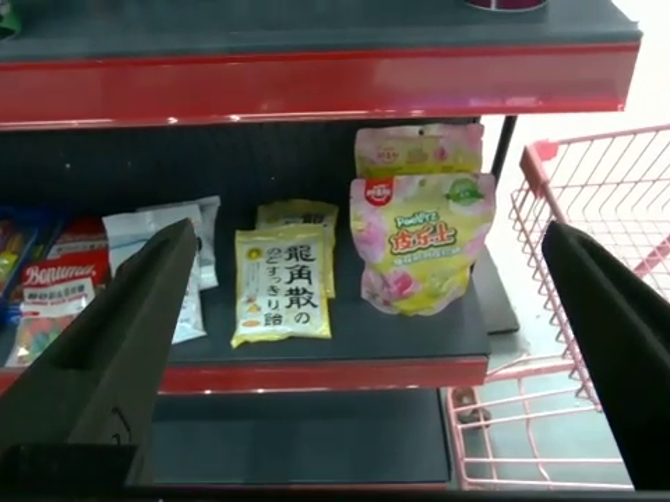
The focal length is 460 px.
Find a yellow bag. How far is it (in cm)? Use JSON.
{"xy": [282, 301], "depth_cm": 62.4}
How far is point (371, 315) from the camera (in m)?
0.630
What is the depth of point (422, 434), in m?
0.904
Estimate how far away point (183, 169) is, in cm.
71.5
